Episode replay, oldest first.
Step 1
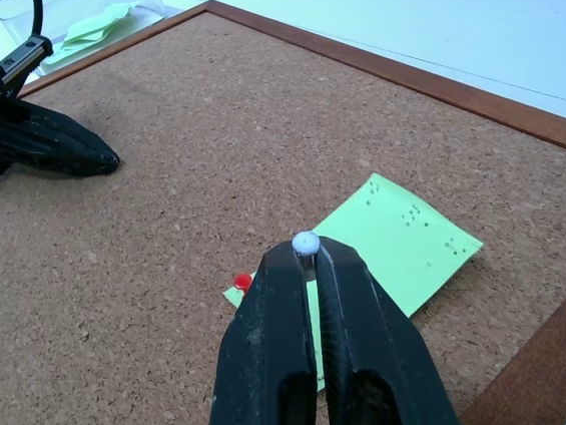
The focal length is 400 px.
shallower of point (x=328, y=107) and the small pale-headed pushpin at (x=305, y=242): small pale-headed pushpin at (x=305, y=242)
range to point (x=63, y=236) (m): 0.188
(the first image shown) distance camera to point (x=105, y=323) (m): 0.152
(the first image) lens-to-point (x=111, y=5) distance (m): 0.389
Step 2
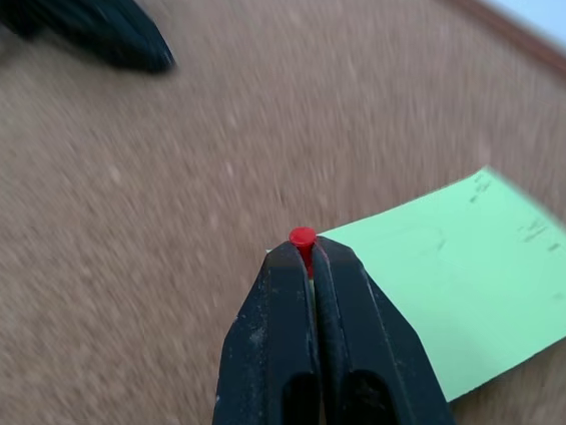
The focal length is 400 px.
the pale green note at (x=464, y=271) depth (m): 0.120
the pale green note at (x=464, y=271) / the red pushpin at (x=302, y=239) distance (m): 0.057
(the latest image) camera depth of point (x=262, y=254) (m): 0.123
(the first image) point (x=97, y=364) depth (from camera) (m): 0.141
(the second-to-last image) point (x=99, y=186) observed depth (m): 0.210
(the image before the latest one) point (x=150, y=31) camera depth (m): 0.342
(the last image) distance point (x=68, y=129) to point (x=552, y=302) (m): 0.176
